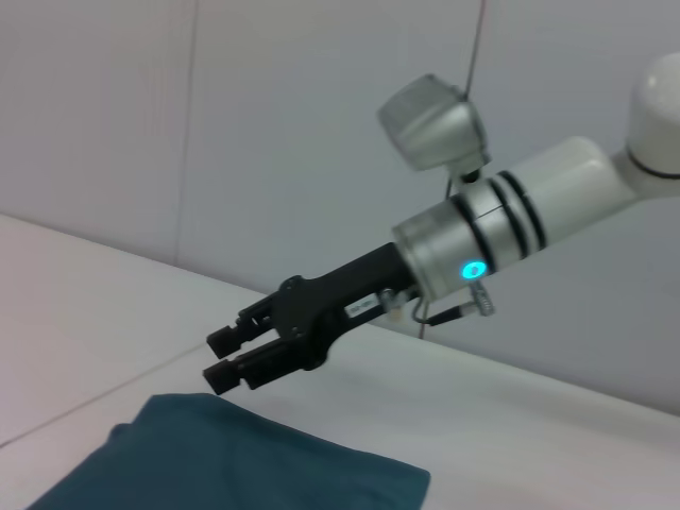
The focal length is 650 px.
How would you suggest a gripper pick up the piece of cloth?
Pinch a raised fold or a loose edge gently between the fingers and lift slowly.

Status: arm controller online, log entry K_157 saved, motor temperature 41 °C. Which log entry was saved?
K_157

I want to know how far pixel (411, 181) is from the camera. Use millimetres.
Roughly 830mm from the viewpoint.

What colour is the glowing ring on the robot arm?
The glowing ring is bright cyan blue.

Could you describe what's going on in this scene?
A white and silver robot arm with a black two-fingered gripper reaches in from the right over a white surface. A dark teal cloth lies below the gripper, and plain pale panels stand behind it all.

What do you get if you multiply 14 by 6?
84

